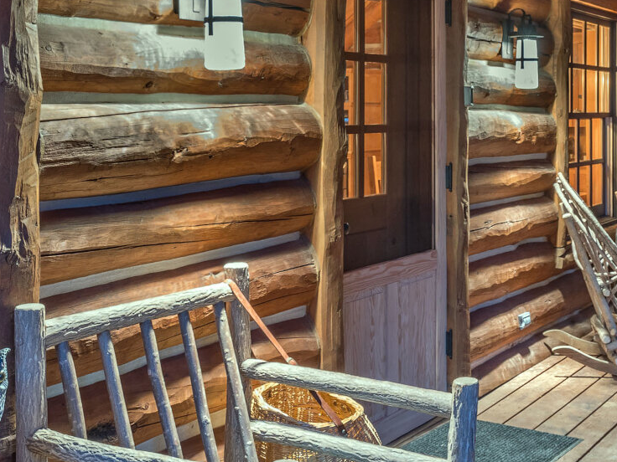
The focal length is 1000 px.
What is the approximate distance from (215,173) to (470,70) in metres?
2.09

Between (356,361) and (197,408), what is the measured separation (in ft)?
5.01

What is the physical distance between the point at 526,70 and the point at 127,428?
3.32 meters

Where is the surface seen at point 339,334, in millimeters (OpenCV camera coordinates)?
(119, 377, 3675)

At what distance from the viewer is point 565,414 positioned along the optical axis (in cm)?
432

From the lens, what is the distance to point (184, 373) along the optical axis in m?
3.14

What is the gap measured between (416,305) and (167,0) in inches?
76.4

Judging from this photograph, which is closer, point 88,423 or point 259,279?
point 88,423

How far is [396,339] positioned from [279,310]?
92 cm

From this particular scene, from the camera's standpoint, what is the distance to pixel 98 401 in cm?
281

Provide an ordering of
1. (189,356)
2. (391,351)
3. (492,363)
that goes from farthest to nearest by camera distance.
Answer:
(492,363), (391,351), (189,356)

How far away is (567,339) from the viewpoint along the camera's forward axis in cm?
532

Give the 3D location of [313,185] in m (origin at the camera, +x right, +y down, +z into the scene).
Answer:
(0.02, -0.16, 3.58)

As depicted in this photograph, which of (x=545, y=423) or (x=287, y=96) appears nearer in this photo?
(x=287, y=96)

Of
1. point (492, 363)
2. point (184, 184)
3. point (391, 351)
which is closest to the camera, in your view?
point (184, 184)

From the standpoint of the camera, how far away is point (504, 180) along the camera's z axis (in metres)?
5.14

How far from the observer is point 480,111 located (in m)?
4.94

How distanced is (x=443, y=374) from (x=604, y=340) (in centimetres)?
93

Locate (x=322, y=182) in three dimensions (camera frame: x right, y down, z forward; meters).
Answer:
(0.05, -0.17, 3.55)

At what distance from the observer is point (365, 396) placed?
2230 millimetres

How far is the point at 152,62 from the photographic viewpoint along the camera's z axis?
2863 millimetres

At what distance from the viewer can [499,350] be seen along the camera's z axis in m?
5.08
